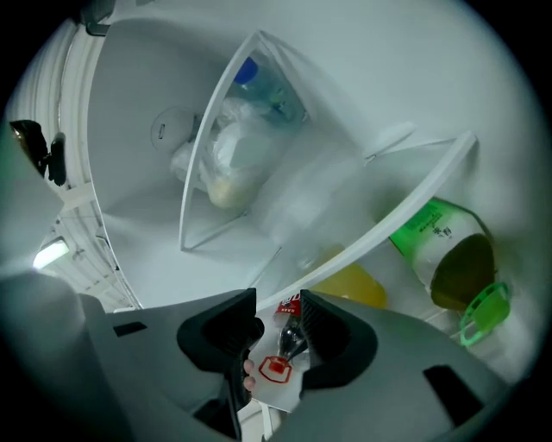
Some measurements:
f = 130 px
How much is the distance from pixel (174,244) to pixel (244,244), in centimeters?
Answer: 20.3 cm
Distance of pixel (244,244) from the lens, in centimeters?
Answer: 40.9 cm
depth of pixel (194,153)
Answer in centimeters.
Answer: 14.6 cm
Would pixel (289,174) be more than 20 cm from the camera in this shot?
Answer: yep
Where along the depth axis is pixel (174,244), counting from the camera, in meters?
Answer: 0.278 m
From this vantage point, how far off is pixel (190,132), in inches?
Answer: 10.7 in
